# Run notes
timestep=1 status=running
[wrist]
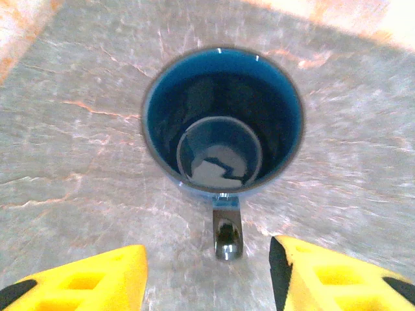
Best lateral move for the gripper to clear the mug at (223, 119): left.
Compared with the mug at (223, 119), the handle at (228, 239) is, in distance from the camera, closer.
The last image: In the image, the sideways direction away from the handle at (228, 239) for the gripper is left.
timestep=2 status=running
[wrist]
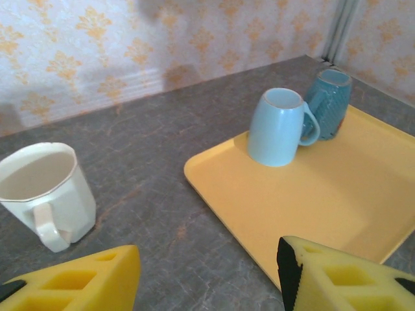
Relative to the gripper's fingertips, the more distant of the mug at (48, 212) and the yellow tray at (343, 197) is the yellow tray.
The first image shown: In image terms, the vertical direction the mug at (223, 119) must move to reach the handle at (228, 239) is down.
